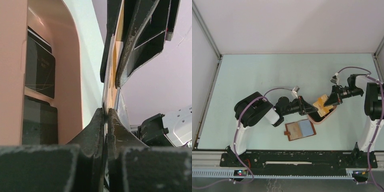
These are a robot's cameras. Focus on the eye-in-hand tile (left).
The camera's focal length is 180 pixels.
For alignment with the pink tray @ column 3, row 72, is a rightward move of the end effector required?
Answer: No.
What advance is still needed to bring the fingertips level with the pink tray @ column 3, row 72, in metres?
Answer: Around 0.008 metres.
